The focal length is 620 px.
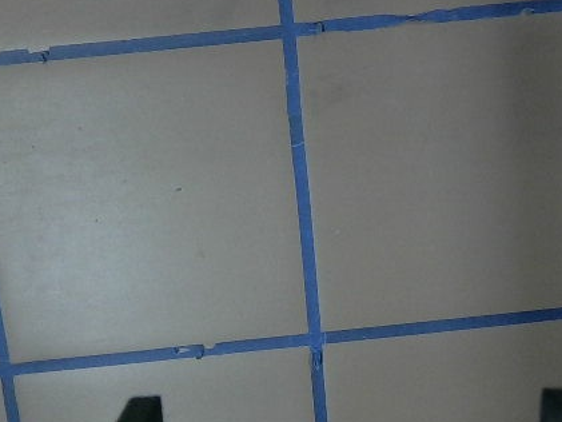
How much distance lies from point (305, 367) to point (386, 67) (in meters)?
0.24

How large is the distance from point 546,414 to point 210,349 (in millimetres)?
385

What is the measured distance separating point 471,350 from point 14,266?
36.7 centimetres

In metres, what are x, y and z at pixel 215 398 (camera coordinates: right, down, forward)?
(-0.052, 0.151, 0.509)

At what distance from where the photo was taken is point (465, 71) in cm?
45.8

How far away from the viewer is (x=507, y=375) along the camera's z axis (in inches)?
19.91

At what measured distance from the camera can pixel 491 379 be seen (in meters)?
0.51

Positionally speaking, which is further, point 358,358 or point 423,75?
point 358,358

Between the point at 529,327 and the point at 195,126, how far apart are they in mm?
309

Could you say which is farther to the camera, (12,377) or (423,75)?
(12,377)

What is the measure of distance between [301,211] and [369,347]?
4.89 inches

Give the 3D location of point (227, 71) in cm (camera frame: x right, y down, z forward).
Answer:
(-4.0, -10.4, 45.9)

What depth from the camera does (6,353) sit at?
50.2cm

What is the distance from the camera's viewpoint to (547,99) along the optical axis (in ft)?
1.52

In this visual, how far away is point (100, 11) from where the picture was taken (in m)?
0.45

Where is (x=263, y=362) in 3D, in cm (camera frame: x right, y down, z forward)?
(-1.4, 12.1, 50.4)

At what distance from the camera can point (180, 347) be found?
50.1 centimetres

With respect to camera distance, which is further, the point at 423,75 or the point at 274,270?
the point at 274,270

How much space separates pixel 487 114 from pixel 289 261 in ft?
0.62

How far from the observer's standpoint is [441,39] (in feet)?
1.49

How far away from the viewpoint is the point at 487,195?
1.564 feet
